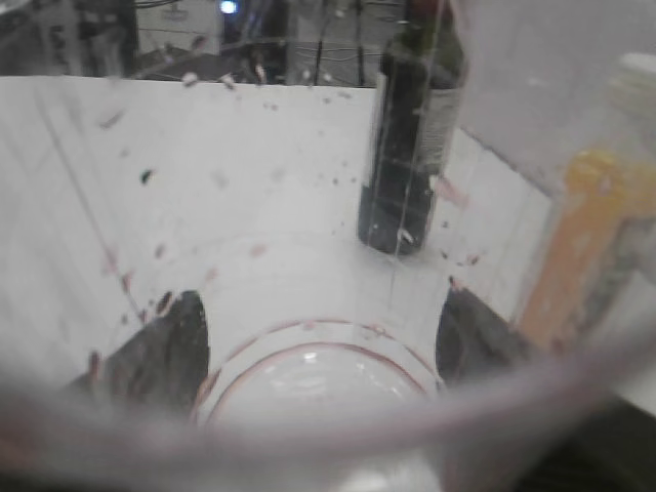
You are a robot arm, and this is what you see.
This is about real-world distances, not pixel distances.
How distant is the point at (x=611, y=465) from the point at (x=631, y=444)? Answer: Around 0.7 centimetres
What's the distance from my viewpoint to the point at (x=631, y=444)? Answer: Around 6.4 centimetres
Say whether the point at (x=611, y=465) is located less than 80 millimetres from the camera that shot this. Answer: Yes
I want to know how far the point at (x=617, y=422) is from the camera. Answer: Around 7.1 centimetres
